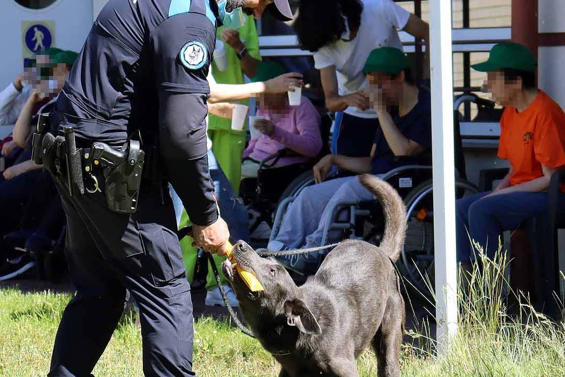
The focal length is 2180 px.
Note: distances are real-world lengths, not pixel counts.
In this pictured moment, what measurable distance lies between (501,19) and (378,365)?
6901 millimetres

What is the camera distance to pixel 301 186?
14553mm

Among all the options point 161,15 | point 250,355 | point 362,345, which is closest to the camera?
point 161,15

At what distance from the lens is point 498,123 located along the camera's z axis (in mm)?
15022

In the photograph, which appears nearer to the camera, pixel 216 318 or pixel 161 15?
pixel 161 15

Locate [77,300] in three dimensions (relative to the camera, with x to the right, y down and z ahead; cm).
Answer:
(-76, 41, 802)

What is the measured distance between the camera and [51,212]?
15.8m

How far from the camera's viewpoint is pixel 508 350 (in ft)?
32.3

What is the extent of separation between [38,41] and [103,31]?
11.1m

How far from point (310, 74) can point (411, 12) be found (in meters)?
1.22

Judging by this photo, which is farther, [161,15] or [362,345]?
[362,345]

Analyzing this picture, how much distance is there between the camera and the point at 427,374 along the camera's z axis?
9843mm

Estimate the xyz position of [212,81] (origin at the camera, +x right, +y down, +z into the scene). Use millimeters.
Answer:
(-337, -512, 10441)

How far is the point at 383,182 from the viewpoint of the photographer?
9.42 m

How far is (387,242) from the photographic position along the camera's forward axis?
9402mm

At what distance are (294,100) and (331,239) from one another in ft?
8.29

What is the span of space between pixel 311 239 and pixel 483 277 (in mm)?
2611

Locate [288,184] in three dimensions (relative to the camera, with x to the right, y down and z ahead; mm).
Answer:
(38, -26, 15122)

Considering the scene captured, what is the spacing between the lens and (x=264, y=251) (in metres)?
8.58

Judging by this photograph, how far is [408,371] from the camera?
9.94 m

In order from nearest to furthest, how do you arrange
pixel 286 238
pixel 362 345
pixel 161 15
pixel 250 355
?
pixel 161 15 → pixel 362 345 → pixel 250 355 → pixel 286 238

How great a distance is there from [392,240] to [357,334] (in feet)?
3.65
